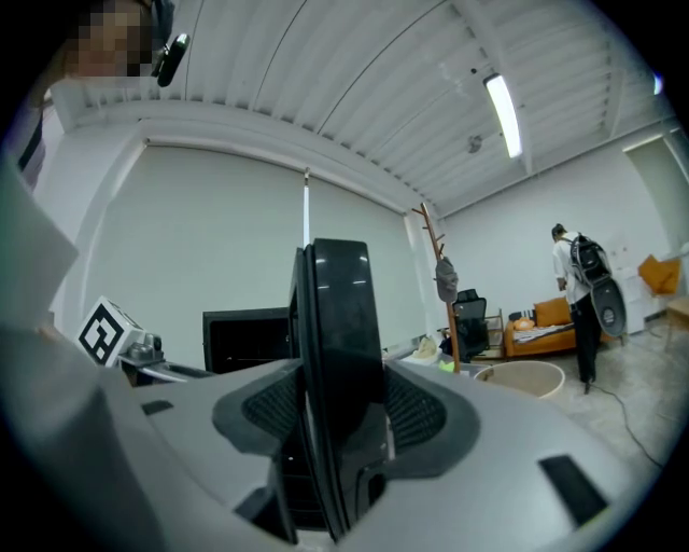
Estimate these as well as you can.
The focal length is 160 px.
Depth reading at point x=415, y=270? Roughly 2.38 metres
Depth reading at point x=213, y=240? Roughly 0.97 metres
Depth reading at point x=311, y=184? Roughly 1.61 metres
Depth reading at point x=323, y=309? Roughly 0.10 metres
